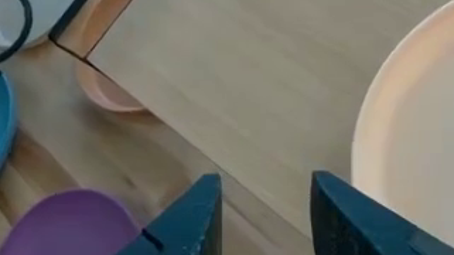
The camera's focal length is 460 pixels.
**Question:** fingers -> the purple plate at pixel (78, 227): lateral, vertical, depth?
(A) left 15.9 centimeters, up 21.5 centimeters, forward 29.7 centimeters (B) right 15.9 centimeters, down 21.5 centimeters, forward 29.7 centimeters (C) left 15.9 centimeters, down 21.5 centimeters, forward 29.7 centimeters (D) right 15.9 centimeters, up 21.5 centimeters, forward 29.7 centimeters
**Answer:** (C) left 15.9 centimeters, down 21.5 centimeters, forward 29.7 centimeters

